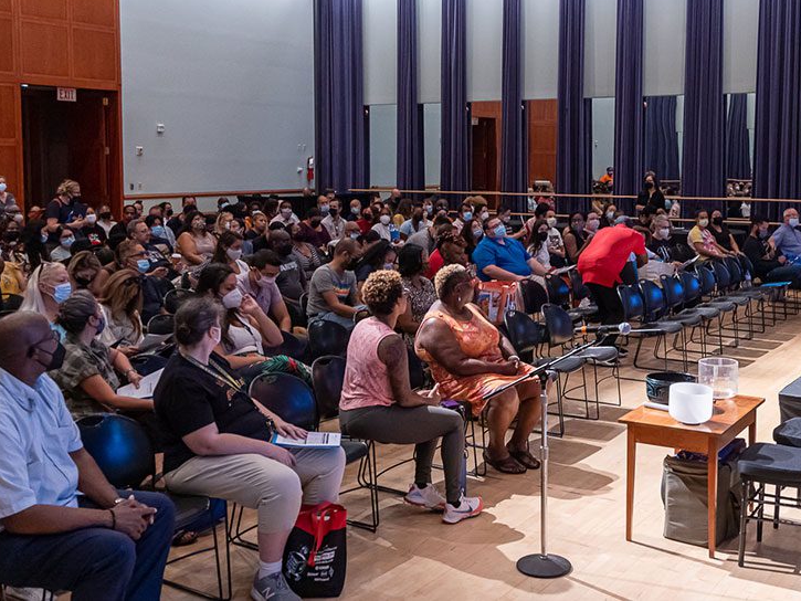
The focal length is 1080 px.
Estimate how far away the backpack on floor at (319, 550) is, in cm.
419.5
